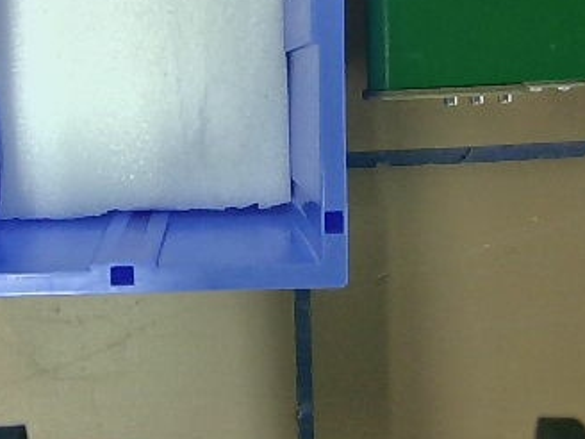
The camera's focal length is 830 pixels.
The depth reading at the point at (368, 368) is 21.1 inches.
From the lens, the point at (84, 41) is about 17.7 inches away.
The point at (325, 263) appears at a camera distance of 14.8 inches.
